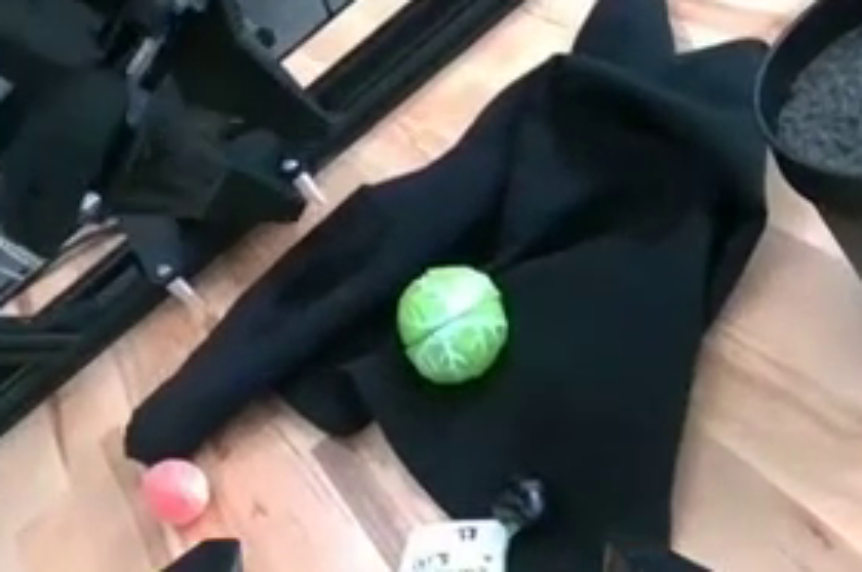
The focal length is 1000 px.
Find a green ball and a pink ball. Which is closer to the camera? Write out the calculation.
Green ball: at (451, 302), depth ~ 44.9 cm
Pink ball: at (177, 487), depth ~ 50.9 cm
Comparison: 44.9 < 50.9
Answer: green ball
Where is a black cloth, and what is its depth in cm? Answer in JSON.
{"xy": [592, 195], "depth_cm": 47.5}
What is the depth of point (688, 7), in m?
0.566
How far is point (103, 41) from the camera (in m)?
0.367
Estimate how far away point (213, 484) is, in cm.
52.8
